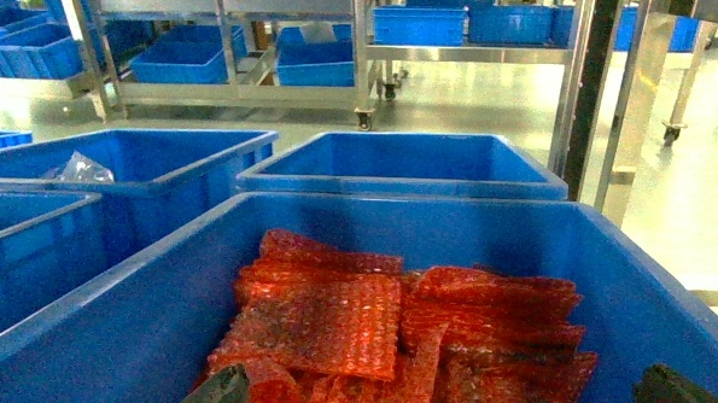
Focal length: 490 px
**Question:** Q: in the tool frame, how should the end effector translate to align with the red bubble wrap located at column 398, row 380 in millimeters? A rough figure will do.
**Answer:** Left by 8 millimeters / down by 172 millimeters.

